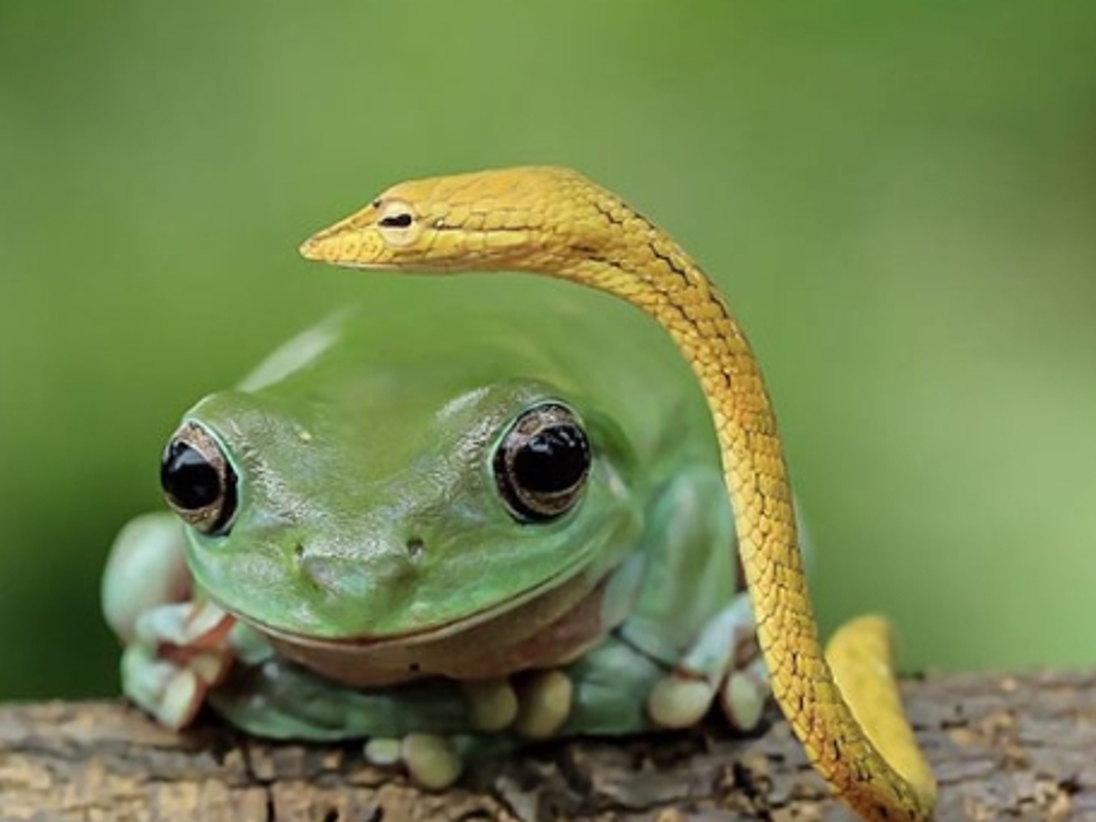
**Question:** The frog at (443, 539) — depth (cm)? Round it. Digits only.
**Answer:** 21

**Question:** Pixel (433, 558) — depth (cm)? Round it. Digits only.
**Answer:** 21

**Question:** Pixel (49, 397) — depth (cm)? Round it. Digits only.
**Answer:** 29

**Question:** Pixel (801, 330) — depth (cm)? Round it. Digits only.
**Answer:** 30

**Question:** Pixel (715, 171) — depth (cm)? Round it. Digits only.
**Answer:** 30

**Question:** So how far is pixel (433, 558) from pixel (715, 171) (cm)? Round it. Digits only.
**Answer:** 11

